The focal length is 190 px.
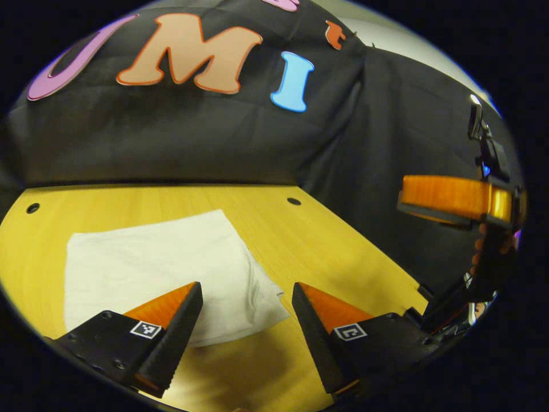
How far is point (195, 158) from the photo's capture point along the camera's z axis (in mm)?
448

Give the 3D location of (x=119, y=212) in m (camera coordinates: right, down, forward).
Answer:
(-0.362, 0.016, 0.316)

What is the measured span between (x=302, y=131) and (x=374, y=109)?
0.39m

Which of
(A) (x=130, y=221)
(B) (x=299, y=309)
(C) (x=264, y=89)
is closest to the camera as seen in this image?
(B) (x=299, y=309)

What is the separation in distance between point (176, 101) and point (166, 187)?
27.9 centimetres

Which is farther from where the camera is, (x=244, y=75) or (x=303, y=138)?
(x=303, y=138)

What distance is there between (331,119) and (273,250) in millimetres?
608

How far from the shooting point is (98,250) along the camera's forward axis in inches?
7.59

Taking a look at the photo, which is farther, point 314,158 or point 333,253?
point 314,158

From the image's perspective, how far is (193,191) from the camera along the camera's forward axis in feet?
1.60

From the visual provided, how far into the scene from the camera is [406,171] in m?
0.59

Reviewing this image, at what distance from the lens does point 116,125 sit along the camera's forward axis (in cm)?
26.4

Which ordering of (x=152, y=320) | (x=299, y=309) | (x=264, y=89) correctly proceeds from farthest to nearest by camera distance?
(x=264, y=89)
(x=299, y=309)
(x=152, y=320)

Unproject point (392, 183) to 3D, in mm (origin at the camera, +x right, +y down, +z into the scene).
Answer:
(490, -104, 642)

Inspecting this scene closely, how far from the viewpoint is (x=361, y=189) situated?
0.74m

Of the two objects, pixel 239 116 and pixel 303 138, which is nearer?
pixel 239 116

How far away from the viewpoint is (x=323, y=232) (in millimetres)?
499

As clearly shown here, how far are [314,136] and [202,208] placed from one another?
0.49 m

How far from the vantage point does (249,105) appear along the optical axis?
17.01 inches

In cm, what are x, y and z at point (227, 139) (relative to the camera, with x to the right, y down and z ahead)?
(-12.3, -20.8, 45.8)

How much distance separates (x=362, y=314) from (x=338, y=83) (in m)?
0.82

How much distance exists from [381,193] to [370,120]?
0.36m

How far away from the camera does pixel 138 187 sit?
0.41 metres
